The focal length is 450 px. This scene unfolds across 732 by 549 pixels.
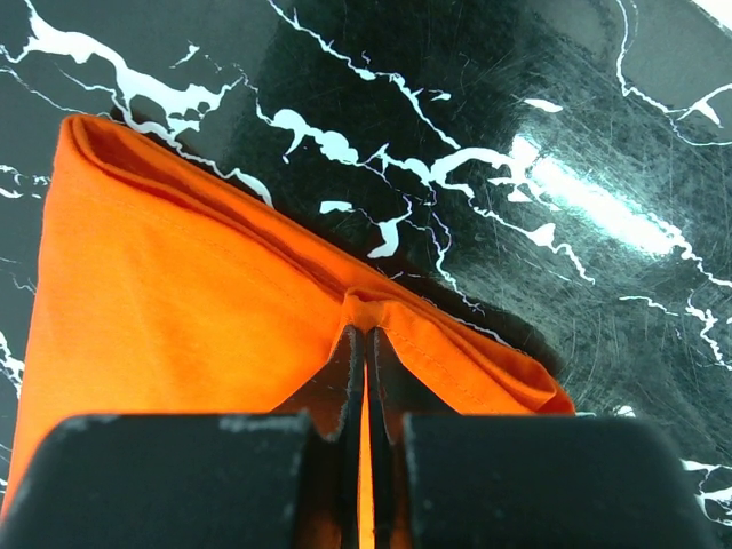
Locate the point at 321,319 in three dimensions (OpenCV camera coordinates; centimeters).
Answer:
(-1.8, 1.5, 16.4)

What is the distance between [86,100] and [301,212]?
7.9 cm

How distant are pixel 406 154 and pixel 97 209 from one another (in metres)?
0.109

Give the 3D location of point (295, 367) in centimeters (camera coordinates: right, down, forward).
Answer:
(-3.0, 3.5, 18.0)

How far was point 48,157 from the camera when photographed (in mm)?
158

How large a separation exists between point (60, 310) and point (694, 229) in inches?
9.27

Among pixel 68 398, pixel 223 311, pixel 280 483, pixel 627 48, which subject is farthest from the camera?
pixel 68 398

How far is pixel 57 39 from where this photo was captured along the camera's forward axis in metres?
0.138

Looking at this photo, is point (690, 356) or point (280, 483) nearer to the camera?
point (280, 483)

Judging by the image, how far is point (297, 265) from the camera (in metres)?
0.155

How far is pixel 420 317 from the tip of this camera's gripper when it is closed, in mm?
20

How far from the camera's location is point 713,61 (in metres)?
0.112

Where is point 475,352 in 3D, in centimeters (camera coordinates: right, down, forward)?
(3.7, 2.6, 15.7)

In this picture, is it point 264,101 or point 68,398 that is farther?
point 68,398

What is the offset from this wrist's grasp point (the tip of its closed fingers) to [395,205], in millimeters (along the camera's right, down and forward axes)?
(10, -43, -4)

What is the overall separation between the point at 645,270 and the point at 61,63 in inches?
7.77

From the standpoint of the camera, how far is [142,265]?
166mm

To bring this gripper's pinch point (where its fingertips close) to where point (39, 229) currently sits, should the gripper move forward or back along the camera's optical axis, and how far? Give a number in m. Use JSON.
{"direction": "forward", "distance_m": 0.026}

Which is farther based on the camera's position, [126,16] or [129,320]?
[129,320]

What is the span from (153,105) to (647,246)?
0.162 metres

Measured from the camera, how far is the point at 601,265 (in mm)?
143

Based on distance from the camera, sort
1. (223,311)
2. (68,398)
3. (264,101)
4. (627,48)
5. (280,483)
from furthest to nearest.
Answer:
(68,398), (223,311), (264,101), (627,48), (280,483)

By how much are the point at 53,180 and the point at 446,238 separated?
0.137 m

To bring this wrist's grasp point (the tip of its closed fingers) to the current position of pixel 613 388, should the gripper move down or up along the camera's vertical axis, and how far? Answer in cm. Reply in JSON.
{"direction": "down", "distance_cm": 2.1}

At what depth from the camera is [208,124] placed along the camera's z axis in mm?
142

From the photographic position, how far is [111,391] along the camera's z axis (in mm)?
207

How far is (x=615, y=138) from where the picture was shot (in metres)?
0.124
